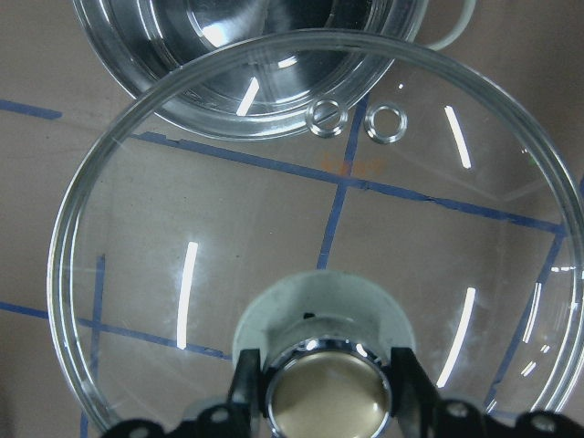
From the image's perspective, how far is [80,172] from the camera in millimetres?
179

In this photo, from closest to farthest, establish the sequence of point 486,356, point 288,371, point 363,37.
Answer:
point 288,371, point 363,37, point 486,356

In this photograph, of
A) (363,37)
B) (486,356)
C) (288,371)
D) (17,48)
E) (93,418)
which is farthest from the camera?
(486,356)

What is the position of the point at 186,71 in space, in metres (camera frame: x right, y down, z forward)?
(-0.044, -0.060, 0.174)

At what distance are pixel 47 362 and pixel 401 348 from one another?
0.524 metres

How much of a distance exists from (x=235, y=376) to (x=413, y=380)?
55 mm

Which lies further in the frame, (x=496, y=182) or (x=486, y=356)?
(x=486, y=356)

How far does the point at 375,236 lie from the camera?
0.454 m

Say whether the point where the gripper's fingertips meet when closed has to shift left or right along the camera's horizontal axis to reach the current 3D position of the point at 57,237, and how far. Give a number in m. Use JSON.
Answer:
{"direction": "left", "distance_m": 0.113}

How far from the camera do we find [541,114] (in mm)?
410

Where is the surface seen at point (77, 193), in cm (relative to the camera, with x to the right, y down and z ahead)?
(-9.2, -1.1, 18.0)

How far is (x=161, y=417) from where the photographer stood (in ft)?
1.703

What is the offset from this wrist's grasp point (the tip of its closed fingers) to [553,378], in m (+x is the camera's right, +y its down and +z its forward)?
(0.110, 0.017, 0.038)

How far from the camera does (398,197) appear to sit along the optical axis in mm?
441

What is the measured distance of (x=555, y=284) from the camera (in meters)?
0.456

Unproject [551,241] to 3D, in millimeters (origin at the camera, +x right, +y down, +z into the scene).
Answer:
(270, 23, 443)

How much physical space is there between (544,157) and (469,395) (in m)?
0.403

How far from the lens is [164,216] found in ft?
1.518

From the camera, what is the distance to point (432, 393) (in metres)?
0.121

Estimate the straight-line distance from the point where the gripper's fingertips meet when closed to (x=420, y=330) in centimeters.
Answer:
35.2

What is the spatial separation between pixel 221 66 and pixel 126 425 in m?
0.134

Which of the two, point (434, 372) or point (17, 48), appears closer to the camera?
point (17, 48)

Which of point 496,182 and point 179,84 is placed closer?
point 179,84

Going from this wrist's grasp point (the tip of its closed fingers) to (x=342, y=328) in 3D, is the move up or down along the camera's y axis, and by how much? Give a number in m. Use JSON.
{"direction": "up", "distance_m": 0.020}

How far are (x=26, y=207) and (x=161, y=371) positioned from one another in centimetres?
24.4

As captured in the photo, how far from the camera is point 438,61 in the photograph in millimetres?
176

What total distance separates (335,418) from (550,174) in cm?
14.1
